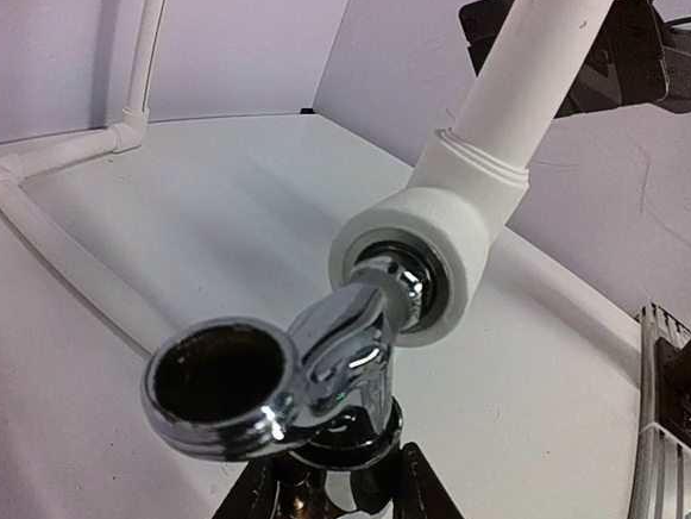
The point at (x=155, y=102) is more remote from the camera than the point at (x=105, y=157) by 14.1cm.
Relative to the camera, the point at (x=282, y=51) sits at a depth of 66.5cm.
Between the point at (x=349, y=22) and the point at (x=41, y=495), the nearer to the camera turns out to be the point at (x=41, y=495).
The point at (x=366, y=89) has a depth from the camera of 73.1cm.
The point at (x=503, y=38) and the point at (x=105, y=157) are 43.8cm apart.
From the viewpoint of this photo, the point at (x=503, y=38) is 9.9cm away.
